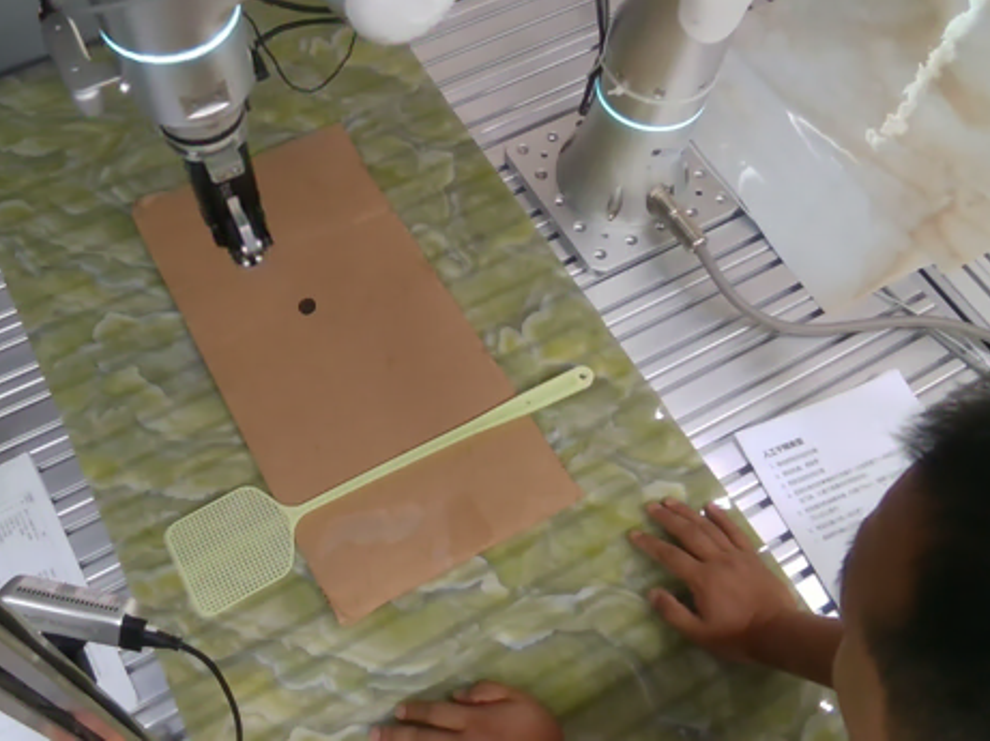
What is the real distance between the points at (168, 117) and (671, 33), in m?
0.514
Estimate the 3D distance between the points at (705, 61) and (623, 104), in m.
0.100
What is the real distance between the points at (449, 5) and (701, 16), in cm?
38.3
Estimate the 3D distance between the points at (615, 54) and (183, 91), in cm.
52.2
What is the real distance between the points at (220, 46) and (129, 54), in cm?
6.3
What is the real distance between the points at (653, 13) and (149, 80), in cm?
51.9
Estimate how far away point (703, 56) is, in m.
0.999
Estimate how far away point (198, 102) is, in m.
0.723
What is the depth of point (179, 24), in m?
0.657
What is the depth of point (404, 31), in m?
0.645
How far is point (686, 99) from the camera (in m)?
1.052
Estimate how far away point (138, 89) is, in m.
0.718
